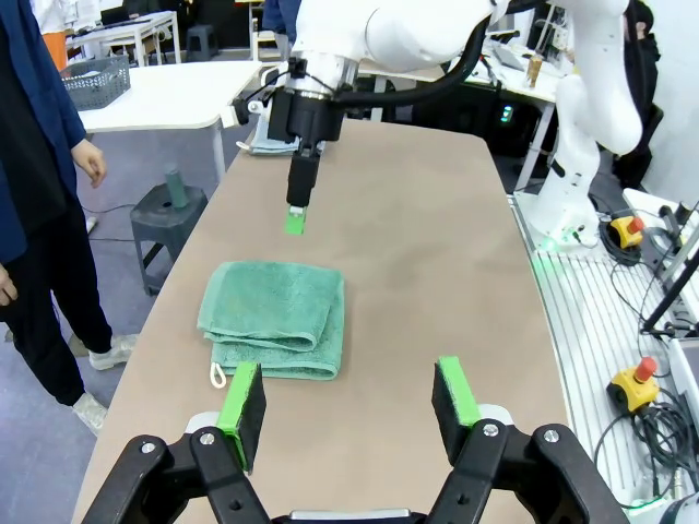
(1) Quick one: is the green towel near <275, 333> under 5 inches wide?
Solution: Nope.
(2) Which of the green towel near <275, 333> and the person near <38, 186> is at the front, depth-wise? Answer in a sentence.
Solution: For the green towel near <275, 333> versus the person near <38, 186>, closer to the camera is the green towel.
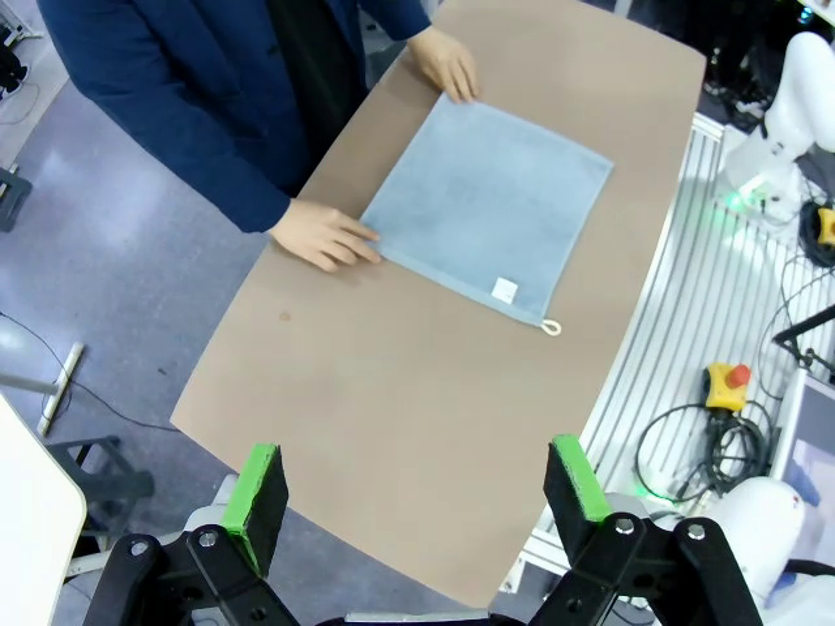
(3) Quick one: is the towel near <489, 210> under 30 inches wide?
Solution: Yep.
